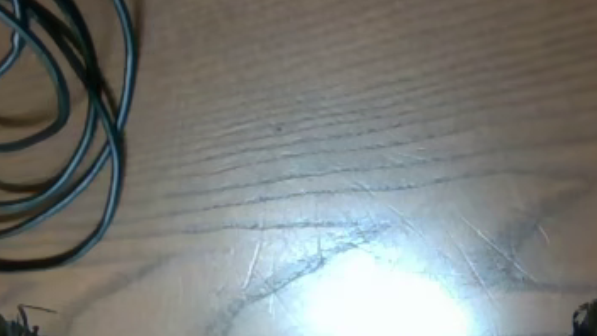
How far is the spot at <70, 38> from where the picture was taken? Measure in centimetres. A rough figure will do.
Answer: 25 centimetres
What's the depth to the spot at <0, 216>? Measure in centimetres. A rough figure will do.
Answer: 28 centimetres
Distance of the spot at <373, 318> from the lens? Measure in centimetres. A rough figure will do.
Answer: 26 centimetres
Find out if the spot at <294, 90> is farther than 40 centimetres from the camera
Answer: no
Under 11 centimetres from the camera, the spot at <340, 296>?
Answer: no
